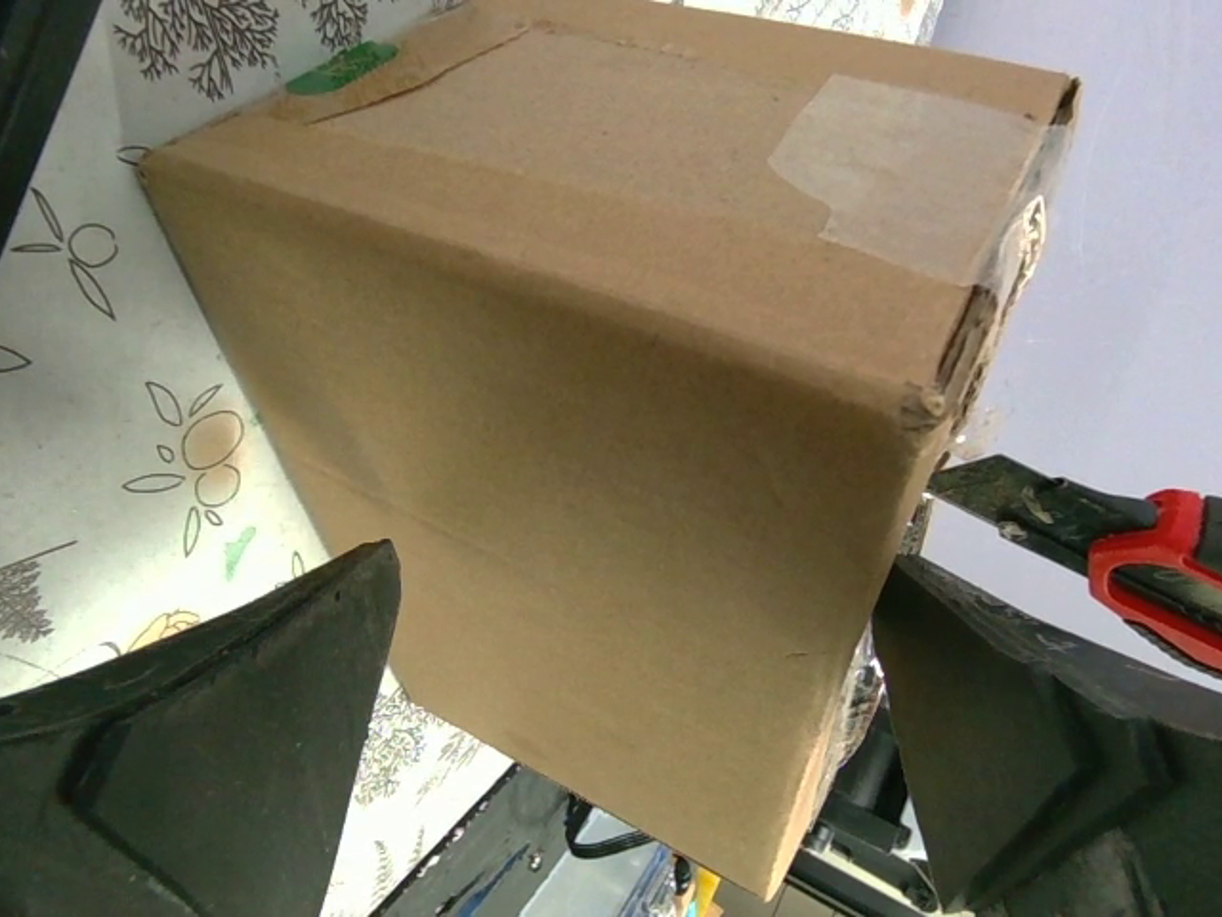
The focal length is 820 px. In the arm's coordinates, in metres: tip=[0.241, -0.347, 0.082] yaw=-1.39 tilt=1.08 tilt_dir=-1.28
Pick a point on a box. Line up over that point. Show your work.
Box: pixel (610, 247)
Spot straight below the gripper: (320, 435)
Gap right in the image: about -0.005 m (measured in the arm's xy plane; from this camera angle, the point appears right of the landing spot)
Gap up in the image: about 0.068 m
Image right, in the arm's axes = (cos(yaw), sin(yaw)) = (cos(-1.39), sin(-1.39)) = (0.180, -0.984)
Image up, in the arm's axes = (-sin(yaw), cos(yaw)) = (0.984, 0.180)
Move = gap right * image right + gap up * image up = -0.005 * (0.180, -0.984) + 0.068 * (0.984, 0.180) = (0.066, 0.017) m
New position = tip + move = (0.241, -0.347) + (0.066, 0.017) = (0.307, -0.330) m
Distance to move = sqrt(0.066^2 + 0.017^2) = 0.068 m
Lined up before moving (within 0.02 m)? 0.068 >= 0.02, so no
